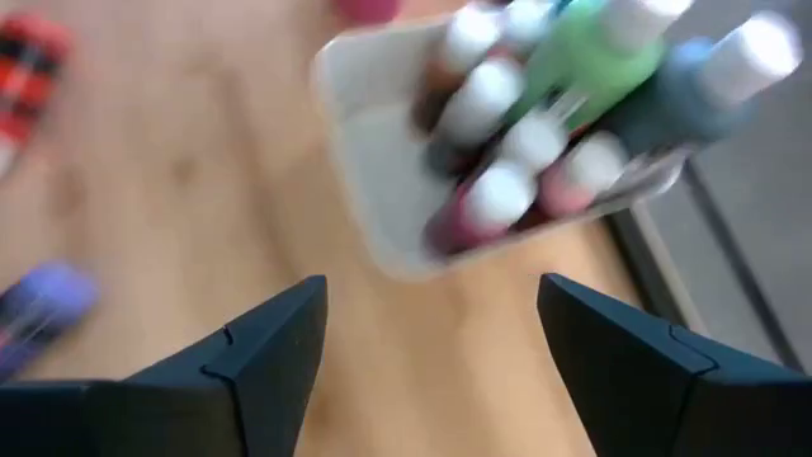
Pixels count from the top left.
Operator: Which sideways direction is away from the magenta bottle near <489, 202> for the gripper, left or right?
Robot: Left.
Operator: Is the claw left of the white cap near <756, 55>? True or false?
Robot: True.
Operator: The white cap near <756, 55> is the goal: which vertical direction on screen gets the magenta bottle there?
Robot: Up.
